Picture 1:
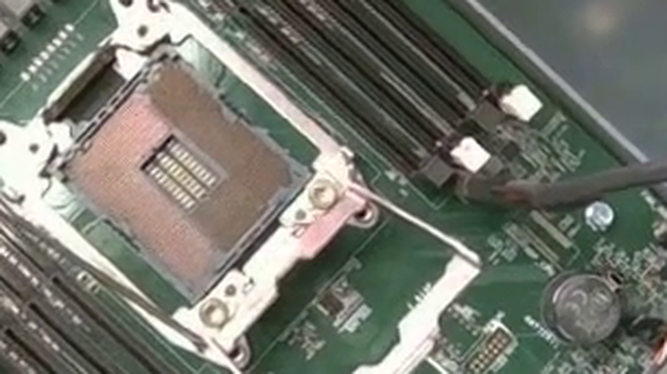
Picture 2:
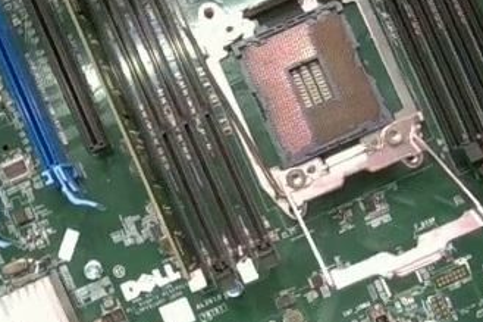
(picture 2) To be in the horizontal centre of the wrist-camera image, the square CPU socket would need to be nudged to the left.
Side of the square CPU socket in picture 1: left.
